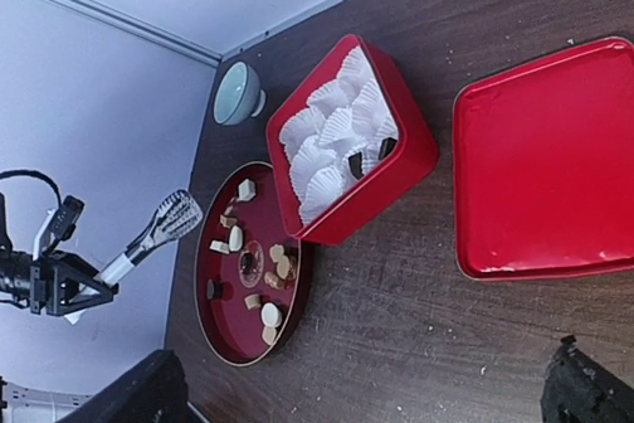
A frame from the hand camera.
Determine whether the red lid is positioned to the right of the gripper in the frame. Answer in JSON.
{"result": true}
How deep is the red box at (414, 159) relative to the fingertips, in the gripper's pointing direction (cm)? Answer in JSON.
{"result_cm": 30.1}
to reach the red box at (414, 159) do the jaws go right? Answer in JSON.
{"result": true}
Ignoring left-right and up-down, how far ahead of the fingers along the gripper's axis is the red lid (cm)? Answer in JSON.
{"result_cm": 21.5}
